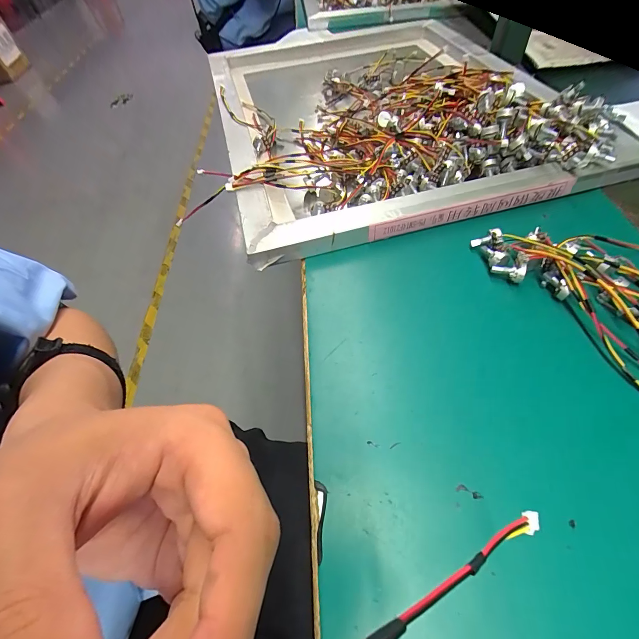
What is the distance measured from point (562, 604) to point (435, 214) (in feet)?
0.913

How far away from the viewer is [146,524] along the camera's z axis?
0.424 ft

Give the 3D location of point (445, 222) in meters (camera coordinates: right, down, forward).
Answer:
(0.120, -0.091, 0.315)

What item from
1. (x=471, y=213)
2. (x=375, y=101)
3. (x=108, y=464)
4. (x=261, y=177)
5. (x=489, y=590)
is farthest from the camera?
(x=375, y=101)

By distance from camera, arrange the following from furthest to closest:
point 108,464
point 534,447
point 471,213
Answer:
point 471,213
point 534,447
point 108,464

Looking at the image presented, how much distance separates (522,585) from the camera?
0.518 ft

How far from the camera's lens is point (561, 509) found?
0.175m

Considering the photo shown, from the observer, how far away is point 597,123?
1.097 feet

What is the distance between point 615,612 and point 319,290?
253 millimetres

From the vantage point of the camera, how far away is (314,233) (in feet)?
1.041

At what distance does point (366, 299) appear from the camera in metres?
0.274

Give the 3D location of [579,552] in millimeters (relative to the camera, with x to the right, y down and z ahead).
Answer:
(134, 120, 163)

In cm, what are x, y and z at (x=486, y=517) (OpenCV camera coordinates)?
(9.1, 10.7, 17.5)

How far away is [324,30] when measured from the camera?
728mm

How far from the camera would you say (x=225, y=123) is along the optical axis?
1.457 ft

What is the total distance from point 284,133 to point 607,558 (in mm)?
495

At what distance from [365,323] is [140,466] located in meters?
0.185

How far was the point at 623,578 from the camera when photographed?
156 mm

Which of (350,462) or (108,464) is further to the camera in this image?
(350,462)

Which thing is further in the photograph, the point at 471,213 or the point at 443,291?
the point at 471,213

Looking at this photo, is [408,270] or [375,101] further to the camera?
[375,101]

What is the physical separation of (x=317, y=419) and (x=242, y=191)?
23.9 cm

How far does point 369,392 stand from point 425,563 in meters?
0.098
